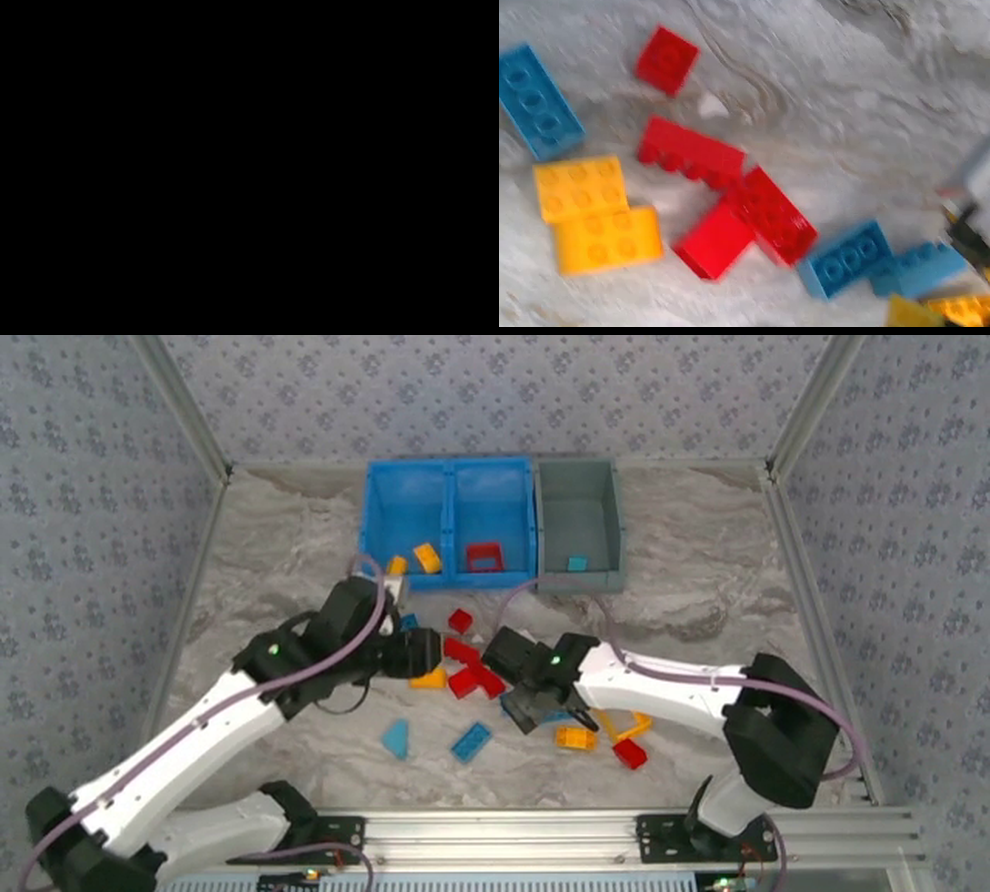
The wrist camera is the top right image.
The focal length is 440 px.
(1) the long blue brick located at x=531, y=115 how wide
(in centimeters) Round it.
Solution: 3 cm
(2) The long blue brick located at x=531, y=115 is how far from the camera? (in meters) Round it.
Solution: 0.25 m
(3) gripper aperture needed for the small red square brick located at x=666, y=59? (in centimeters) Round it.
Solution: 3 cm
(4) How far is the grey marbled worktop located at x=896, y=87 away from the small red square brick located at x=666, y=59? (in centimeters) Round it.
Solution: 20 cm
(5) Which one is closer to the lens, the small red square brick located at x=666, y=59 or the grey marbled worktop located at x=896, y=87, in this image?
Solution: The small red square brick
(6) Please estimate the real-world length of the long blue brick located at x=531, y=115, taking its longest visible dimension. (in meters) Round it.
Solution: 0.07 m
